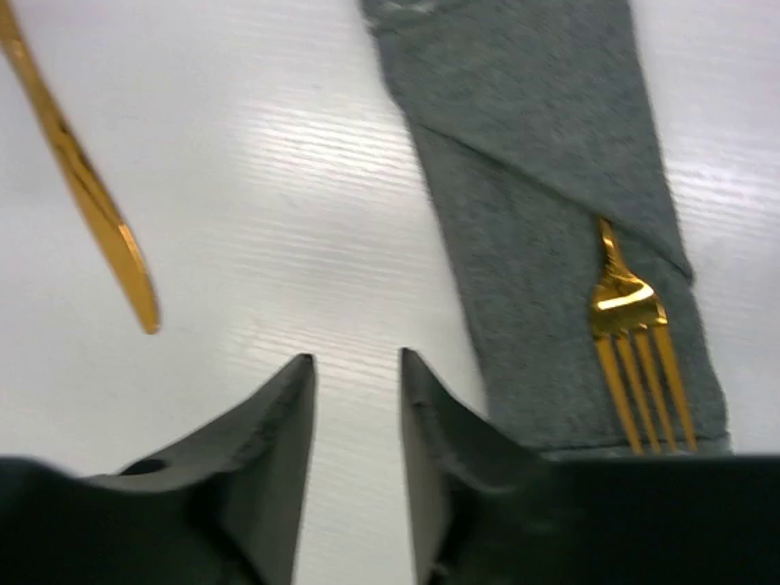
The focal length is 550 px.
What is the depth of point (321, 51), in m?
0.238
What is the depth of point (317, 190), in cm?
24.8
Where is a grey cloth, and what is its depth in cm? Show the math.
Pixel: (512, 70)
Opposite edges: (442, 229), (663, 176)
Apparent span = sqrt((663 - 442)^2 + (229 - 176)^2) = 227 px
True span ≈ 8.3 cm
Depth = focal length * true span / apparent span = 550 * 8.3 / 227 = 20.1 cm
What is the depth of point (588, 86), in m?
0.195
